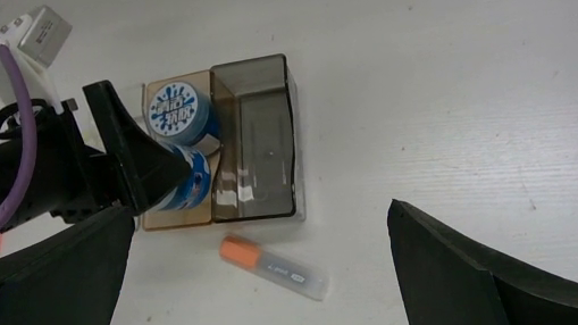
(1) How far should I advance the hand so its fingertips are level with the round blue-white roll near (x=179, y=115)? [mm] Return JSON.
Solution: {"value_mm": 239}
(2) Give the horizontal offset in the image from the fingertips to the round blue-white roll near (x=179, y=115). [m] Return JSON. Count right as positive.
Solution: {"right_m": -0.089}
